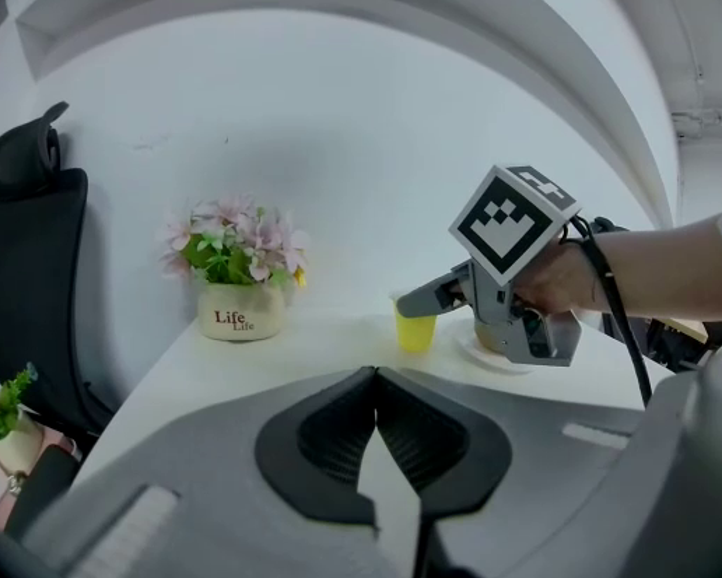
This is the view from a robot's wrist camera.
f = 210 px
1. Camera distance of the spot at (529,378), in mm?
224 mm
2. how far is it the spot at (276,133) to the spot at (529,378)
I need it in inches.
20.7 in
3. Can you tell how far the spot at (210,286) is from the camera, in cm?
24.0 cm
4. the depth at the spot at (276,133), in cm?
28.2 cm
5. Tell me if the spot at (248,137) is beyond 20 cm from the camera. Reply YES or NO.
YES
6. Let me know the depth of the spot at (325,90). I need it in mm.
267 mm
